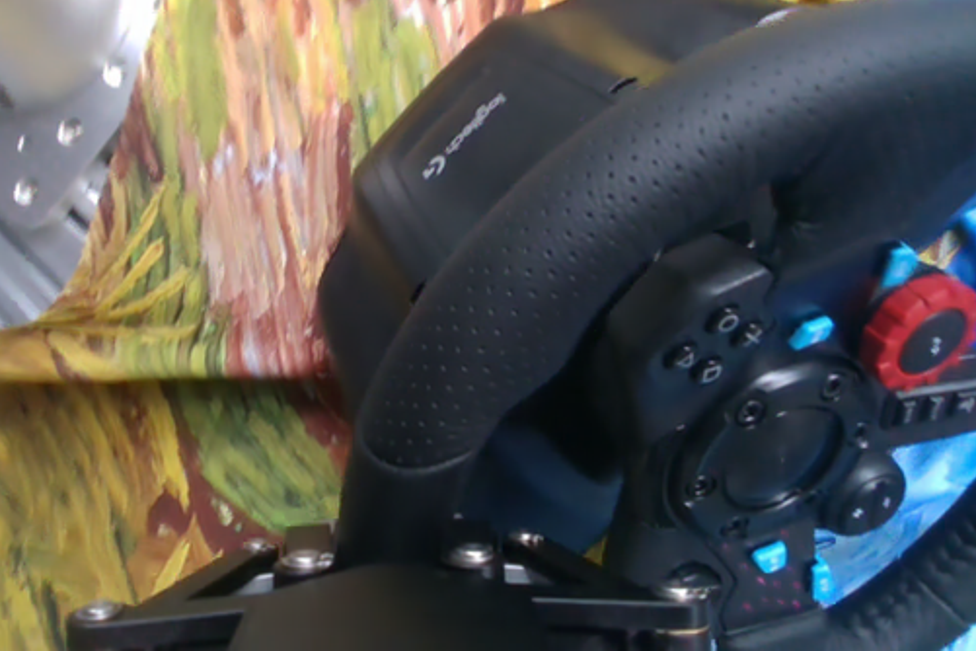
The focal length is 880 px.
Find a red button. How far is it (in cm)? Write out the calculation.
Pixel: (934, 299)
Opposite edges: (877, 373), (966, 285)
Size in the image = sqrt((966 - 877)**2 + (373 - 285)**2) = 125 px
Physical size ~ 3.3 cm
Distance from the camera = focal length * physical size / size in the image = 880 * 3.3 / 125 = 23.2 cm
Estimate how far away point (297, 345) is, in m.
0.479
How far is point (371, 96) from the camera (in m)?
0.491
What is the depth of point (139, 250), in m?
0.534
